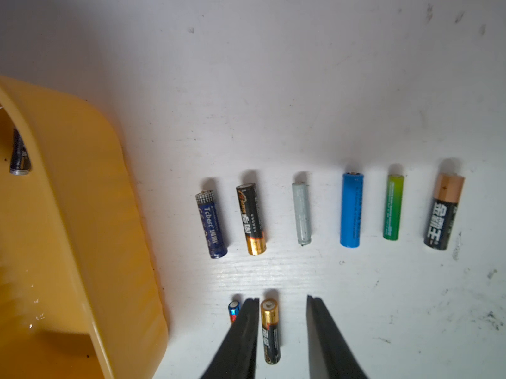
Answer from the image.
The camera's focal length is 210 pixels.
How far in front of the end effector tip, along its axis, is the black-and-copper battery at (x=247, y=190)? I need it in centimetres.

6.9

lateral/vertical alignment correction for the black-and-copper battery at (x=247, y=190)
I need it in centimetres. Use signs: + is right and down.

[-2.4, -2.1]

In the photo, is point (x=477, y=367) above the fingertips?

no

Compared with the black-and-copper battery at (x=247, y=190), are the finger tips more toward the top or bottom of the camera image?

bottom

